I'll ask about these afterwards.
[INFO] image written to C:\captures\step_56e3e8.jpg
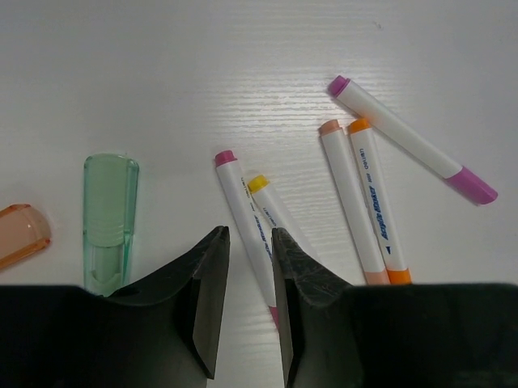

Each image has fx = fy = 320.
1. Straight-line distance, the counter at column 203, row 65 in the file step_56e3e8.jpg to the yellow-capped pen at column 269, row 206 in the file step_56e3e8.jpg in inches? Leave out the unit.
3.5
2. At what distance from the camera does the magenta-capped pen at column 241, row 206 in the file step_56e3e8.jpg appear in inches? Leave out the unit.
7.1
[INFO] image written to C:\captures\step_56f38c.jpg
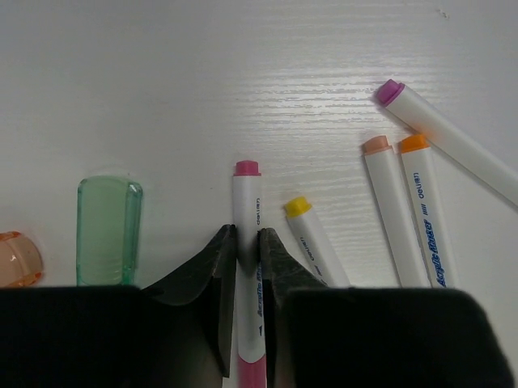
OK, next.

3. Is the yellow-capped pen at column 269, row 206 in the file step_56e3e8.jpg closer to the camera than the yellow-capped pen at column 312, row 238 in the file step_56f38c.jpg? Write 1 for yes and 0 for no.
0
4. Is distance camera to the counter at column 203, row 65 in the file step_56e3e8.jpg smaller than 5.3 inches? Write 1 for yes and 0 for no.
0
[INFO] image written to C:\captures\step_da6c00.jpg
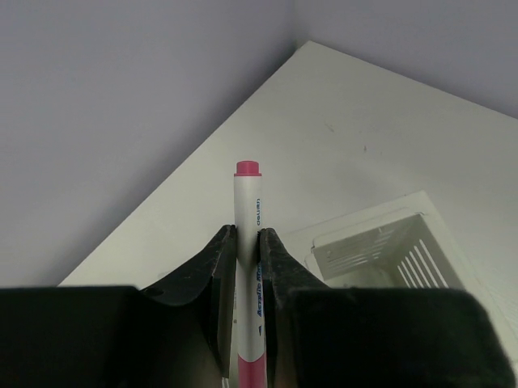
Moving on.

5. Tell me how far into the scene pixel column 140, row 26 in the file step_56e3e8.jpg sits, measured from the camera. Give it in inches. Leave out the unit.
6.9
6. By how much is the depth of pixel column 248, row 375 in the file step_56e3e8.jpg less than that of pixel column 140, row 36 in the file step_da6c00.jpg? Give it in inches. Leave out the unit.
5.0
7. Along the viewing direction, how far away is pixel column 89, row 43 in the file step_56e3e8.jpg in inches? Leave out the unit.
6.8
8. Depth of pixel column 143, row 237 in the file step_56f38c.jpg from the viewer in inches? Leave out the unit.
5.9
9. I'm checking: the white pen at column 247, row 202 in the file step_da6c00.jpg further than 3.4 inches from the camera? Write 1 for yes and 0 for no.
1
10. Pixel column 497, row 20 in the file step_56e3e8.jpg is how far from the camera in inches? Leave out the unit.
7.8
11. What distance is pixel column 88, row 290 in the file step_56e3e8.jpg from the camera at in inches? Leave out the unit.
6.6
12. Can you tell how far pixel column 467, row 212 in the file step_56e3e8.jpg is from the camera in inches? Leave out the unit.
7.8
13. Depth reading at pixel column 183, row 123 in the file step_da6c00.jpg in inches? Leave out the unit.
16.4
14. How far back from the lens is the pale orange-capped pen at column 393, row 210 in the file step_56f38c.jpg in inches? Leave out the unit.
5.8
